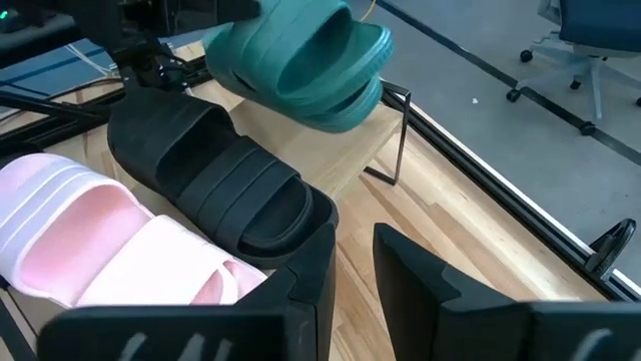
Among the strap @ column 163, row 266 and the pink slide @ column 92, row 254, the end effector's fingertips are closer to the strap.
The remaining forward travel before the fingers are even with the green slide @ column 318, row 50 is 20 centimeters.
Measured left/right from the fingertips, the green slide @ column 318, row 50 sits 2 centimeters to the left.
